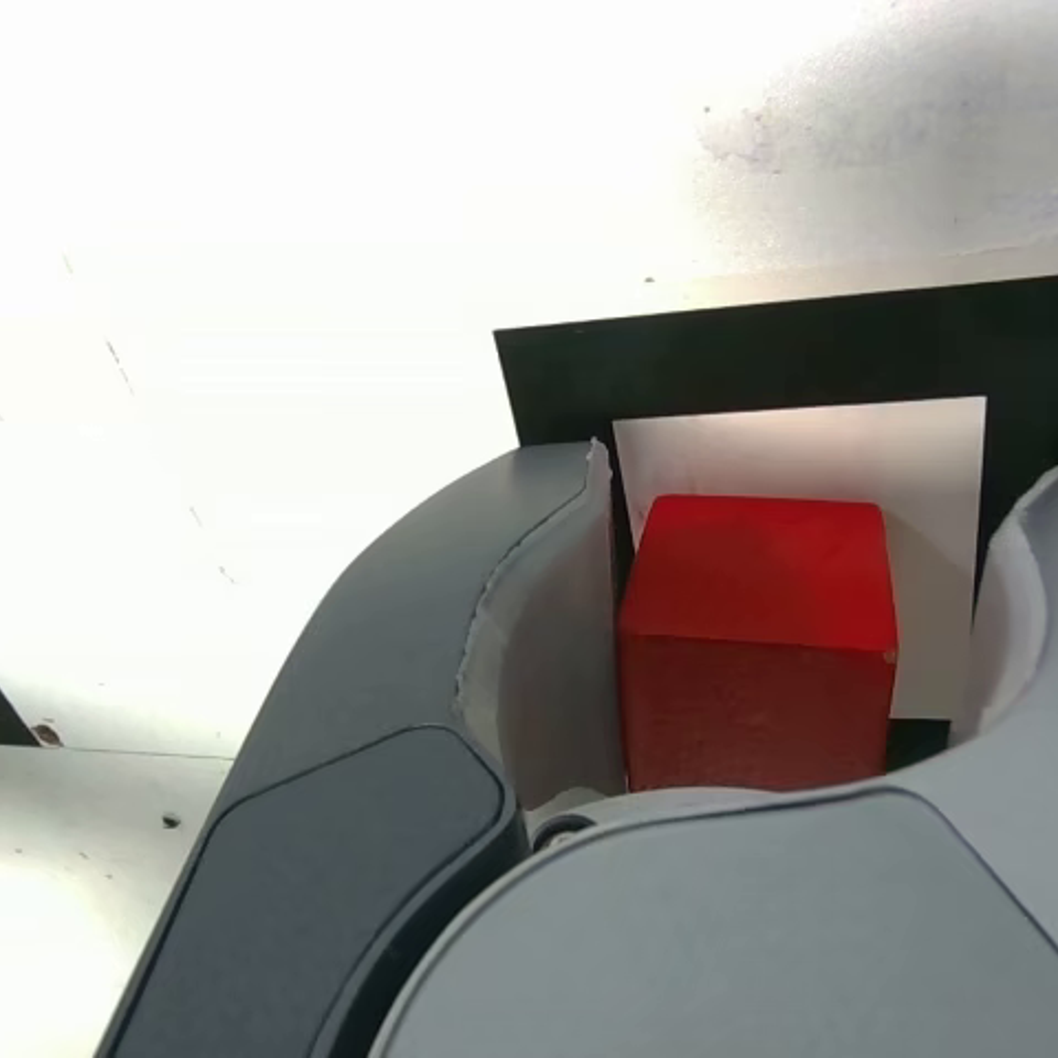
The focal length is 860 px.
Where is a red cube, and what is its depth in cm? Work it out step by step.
Position in the image: (759, 627)
Edge pixels: (620, 643), (895, 643)
Size in pixels = 895 - 620 = 275 px
True size ≈ 4.0 cm
Depth = focal length × true size / size in pixels = 860 × 4.0 / 275 = 12.5 cm
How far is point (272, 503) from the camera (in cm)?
17.9
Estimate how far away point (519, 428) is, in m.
0.157
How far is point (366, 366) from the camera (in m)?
0.156
